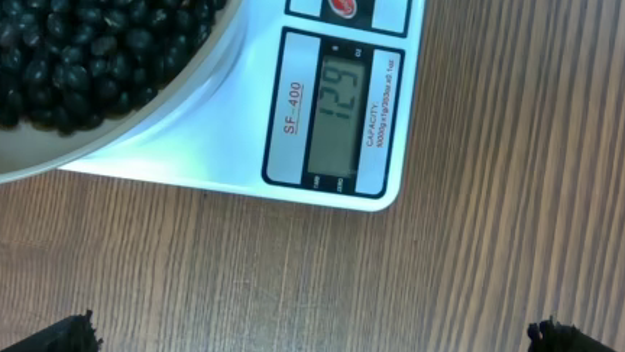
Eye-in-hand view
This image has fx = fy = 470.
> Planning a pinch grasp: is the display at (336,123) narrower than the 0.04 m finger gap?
yes
